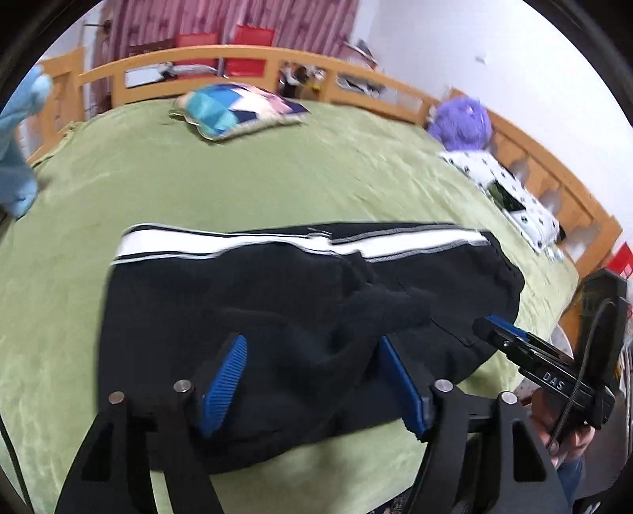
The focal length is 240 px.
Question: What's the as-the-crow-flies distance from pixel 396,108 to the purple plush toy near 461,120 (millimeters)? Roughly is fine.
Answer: 379 mm

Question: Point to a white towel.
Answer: I can't spot any white towel.

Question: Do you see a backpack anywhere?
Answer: Nope

